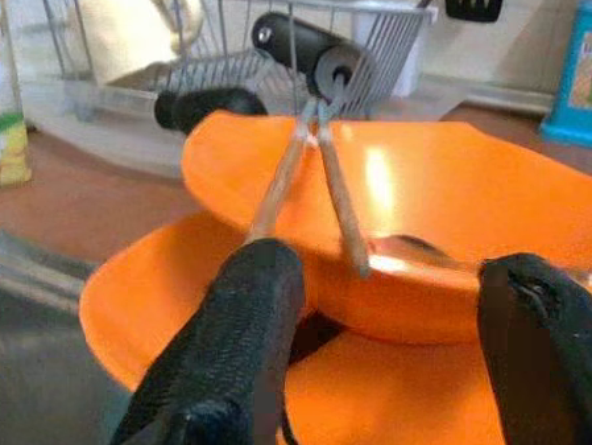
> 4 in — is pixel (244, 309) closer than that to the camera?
Yes.
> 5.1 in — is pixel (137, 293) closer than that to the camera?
No.
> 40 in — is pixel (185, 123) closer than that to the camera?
Yes.
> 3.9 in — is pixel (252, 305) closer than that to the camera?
Yes.
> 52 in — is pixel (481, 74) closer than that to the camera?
Yes.
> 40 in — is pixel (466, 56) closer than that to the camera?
Yes.
